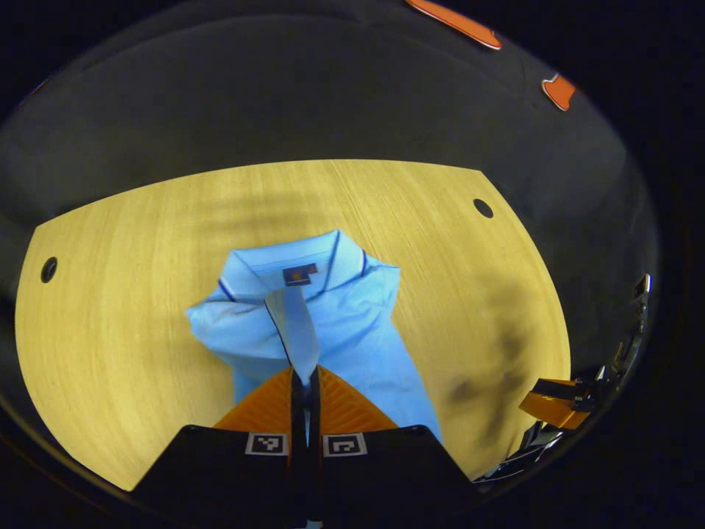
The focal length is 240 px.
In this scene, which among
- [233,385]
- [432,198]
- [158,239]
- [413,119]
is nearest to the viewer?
[233,385]

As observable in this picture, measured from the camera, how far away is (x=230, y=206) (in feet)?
1.009

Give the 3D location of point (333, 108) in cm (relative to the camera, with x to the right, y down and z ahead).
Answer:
(-1.4, -26.0, 27.3)

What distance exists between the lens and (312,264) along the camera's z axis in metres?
0.282

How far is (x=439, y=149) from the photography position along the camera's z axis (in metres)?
0.416

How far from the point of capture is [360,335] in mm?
248

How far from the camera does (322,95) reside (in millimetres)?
244

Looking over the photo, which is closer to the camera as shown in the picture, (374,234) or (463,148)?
(374,234)

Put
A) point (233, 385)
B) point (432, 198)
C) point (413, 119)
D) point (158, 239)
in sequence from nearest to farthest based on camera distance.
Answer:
point (233, 385), point (158, 239), point (413, 119), point (432, 198)

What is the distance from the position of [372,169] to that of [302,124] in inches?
6.53

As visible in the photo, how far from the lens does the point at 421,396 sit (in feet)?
0.740

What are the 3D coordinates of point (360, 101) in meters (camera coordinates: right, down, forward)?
(0.027, -0.271, 0.269)

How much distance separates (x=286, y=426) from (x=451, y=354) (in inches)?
10.10

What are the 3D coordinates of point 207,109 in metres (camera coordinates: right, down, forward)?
(-0.175, -0.240, 0.200)

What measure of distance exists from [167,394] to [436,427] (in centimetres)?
32.0

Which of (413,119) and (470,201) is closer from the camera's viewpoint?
(413,119)

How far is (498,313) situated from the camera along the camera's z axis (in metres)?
0.319

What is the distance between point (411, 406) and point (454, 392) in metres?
0.073

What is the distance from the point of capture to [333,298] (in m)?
0.257

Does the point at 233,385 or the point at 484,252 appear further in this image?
the point at 484,252

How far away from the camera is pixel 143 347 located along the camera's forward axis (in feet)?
0.582

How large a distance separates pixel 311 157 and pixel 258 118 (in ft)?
0.443

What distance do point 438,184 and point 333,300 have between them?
356 millimetres
